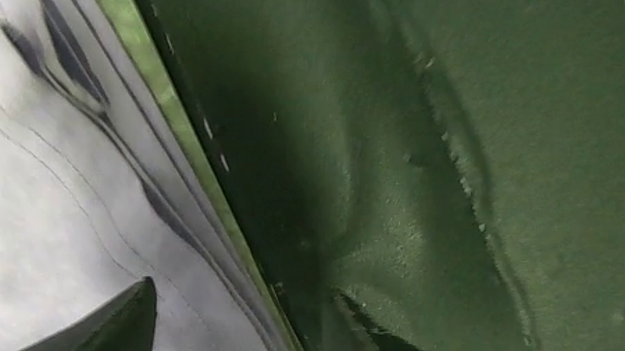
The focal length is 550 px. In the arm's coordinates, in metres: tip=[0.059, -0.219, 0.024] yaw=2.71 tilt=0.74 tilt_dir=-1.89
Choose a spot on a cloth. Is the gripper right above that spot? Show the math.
Cloth: at (6, 179)
Going straight down, the gripper lands at: (245, 282)
Error right in the picture ≈ -0.076 m
Error up in the picture ≈ 0.030 m
Picture right, in the arm's axes = (cos(yaw), sin(yaw)) = (cos(2.71), sin(2.71)) = (-0.908, 0.418)
Picture up, in the arm's axes = (-sin(yaw), cos(yaw)) = (-0.418, -0.908)
Move = error right · picture right + error up · picture up = -0.076 · (-0.908, 0.418) + 0.030 · (-0.418, -0.908) = (0.056, -0.059) m
Target = tip + move = (0.059, -0.219) + (0.056, -0.059) = (0.115, -0.278) m
Length of the move = √(0.056² + (-0.059)²) = 0.081 m
Lined up (within 0.02 m)? 0.081 ≥ 0.02, so no
